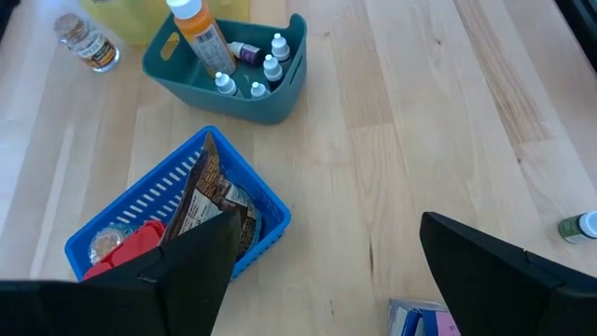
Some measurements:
If the spice jar at column 86, row 41 were picked up and set down right beside the brown packet at column 212, row 196, would it have moved mostly away from the camera or toward the camera?
[A] toward the camera [B] away from the camera

[A] toward the camera

Suppose you list the objects from nearest to farthest relative to the camera. Is the spice jar at column 86, row 41 listed earlier than the brown packet at column 212, row 196?
[A] no [B] yes

[A] no

A tray lid slides in from the camera's right side. Which is hidden last: the small jar at column 576, row 228 or the spice jar at column 86, row 41?
[A] the spice jar [B] the small jar

[A] the spice jar

From the camera's view, the brown packet at column 212, row 196 is on which side of the spice jar at column 86, row 41: left or right?
[A] right [B] left

[A] right

If the photo were rotated a quarter turn clockwise, would the blue basket at column 147, row 202 end up nearer the top or bottom?
[A] bottom [B] top

[B] top

